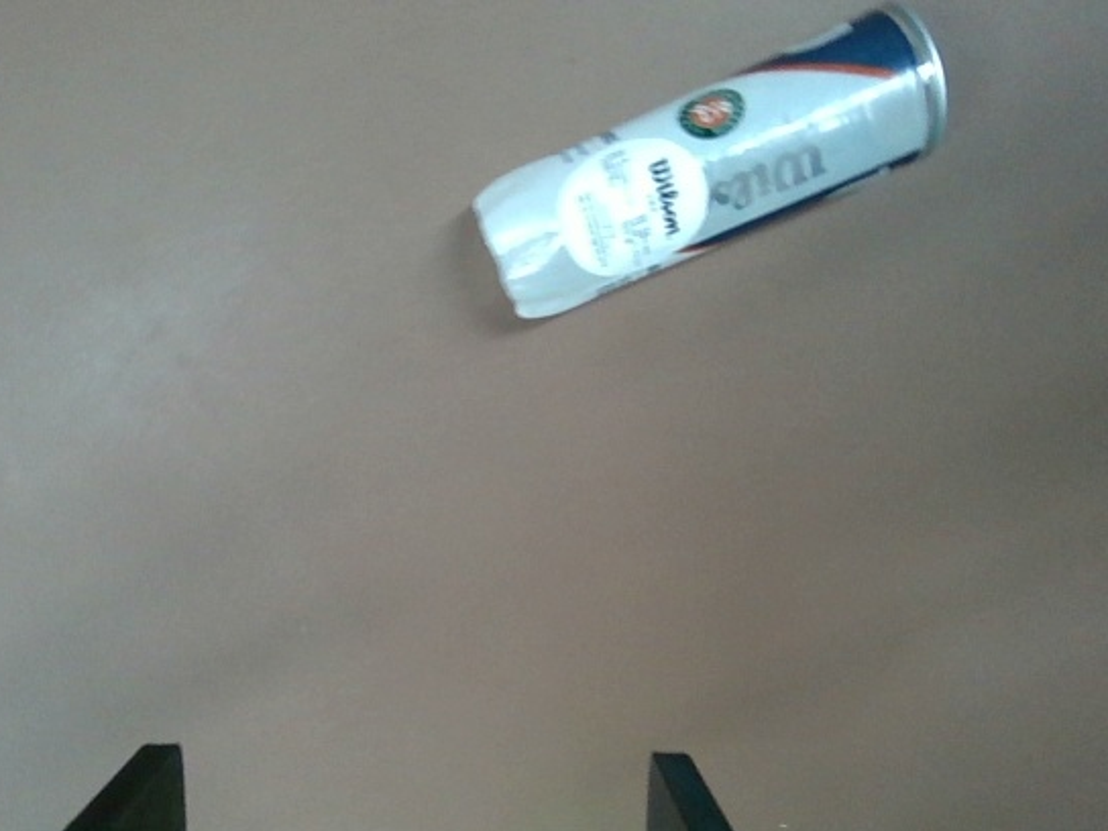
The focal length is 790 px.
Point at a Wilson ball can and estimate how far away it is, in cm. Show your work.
Location: (705, 172)
Edge pixels: (496, 262), (942, 63)
Apparent size = √((942 − 496)² + (262 − 63)²) = 488 px
Real size ≈ 21.6 cm
Distance = focal length × real size ÷ apparent size = 790 × 21.6 ÷ 488 = 35.0 cm
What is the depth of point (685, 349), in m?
0.467
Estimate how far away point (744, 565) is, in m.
0.514
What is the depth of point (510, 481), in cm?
50.0
